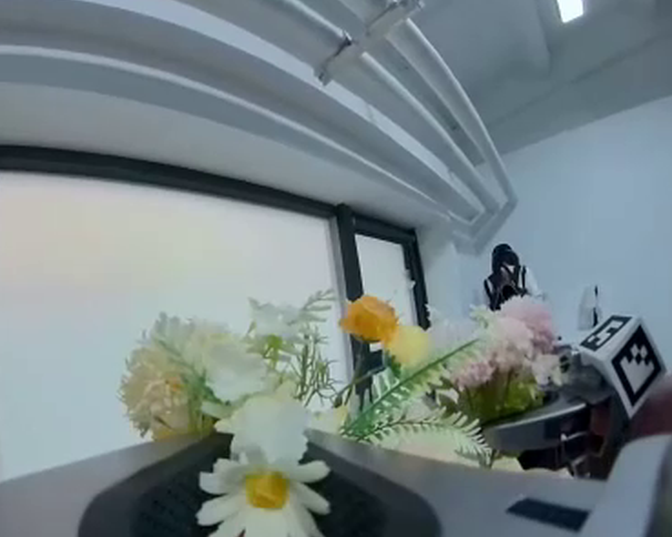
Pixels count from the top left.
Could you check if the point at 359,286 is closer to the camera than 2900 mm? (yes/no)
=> Yes
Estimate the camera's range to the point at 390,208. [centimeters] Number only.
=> 176.3
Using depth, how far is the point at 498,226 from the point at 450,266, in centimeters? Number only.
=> 103.1
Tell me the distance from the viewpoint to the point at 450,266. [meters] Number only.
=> 2.109
